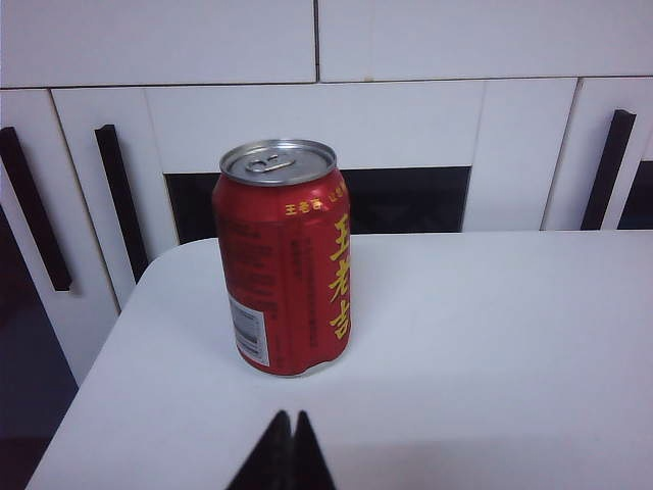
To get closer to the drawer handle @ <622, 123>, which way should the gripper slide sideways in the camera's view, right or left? Right.
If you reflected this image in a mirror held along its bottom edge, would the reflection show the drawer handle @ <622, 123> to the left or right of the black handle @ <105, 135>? Right.
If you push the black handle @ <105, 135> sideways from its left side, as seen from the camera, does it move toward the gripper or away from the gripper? Toward the gripper.
